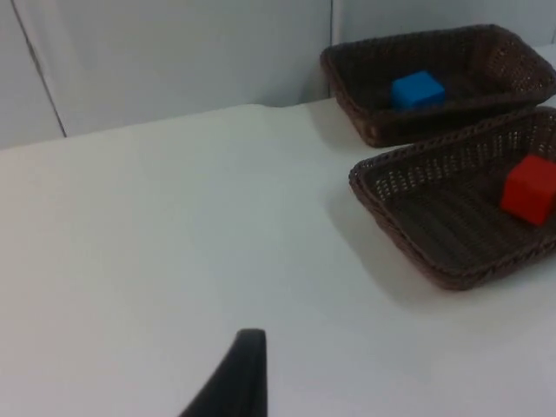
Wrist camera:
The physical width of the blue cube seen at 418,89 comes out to 63 millimetres.
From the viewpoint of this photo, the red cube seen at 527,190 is 561 millimetres away.
